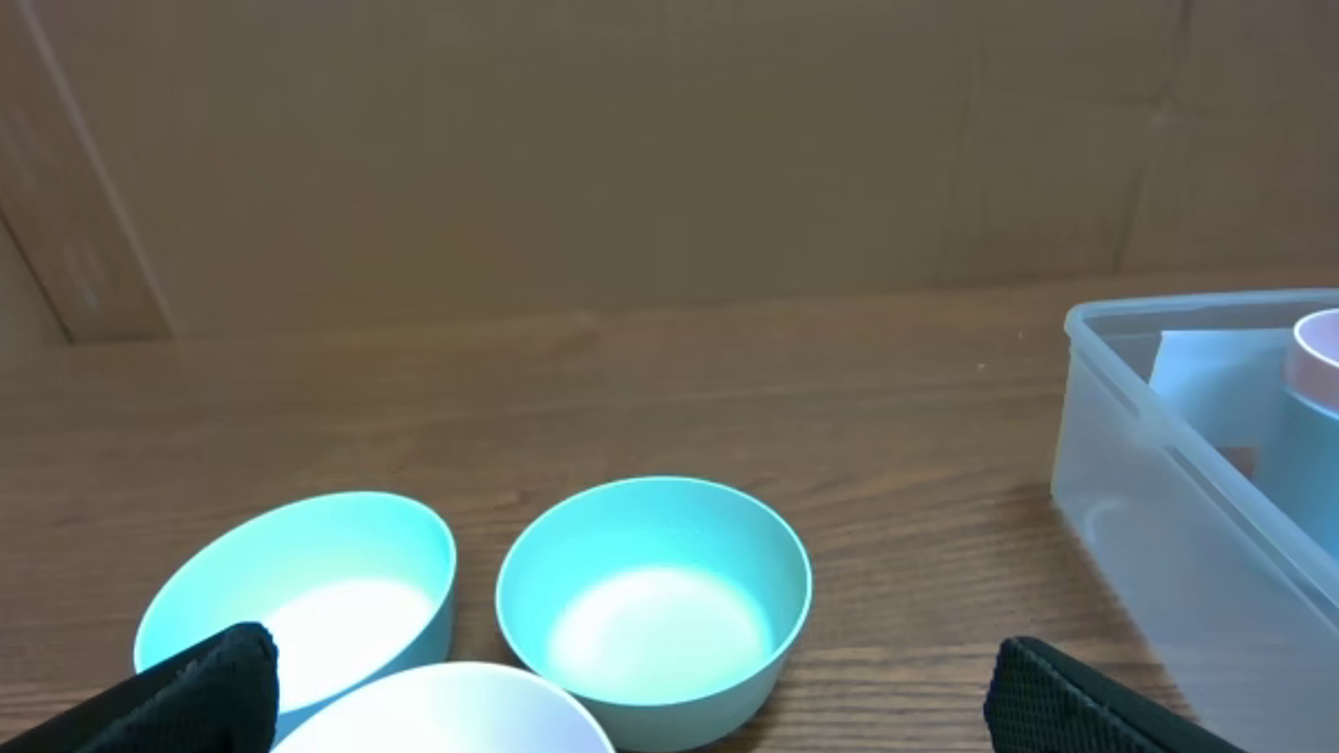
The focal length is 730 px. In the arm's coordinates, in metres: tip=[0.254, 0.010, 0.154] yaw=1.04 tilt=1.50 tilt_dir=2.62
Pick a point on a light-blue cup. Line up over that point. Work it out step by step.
Light-blue cup: pixel (653, 579)
Spot straight below the gripper: below the image
Gap right in the image ≈ -0.004 m
Gap up in the image ≈ 0.181 m
Image right, in the arm's axes = (cos(yaw), sin(yaw)) = (cos(1.04), sin(1.04)) = (0.506, 0.862)
Image up, in the arm's axes = (-sin(yaw), cos(yaw)) = (-0.862, 0.506)
Move = gap right × image right + gap up × image up = -0.004 × (0.506, 0.862) + 0.181 × (-0.862, 0.506) = (-0.158, 0.088) m
Goal = tip + move = (0.254, 0.010) + (-0.158, 0.088) = (0.096, 0.098) m
Distance to move = √((-0.158)² + 0.088²) = 0.181 m
Lined up before moving (within 0.02 m)? 0.181 ≥ 0.02, so no
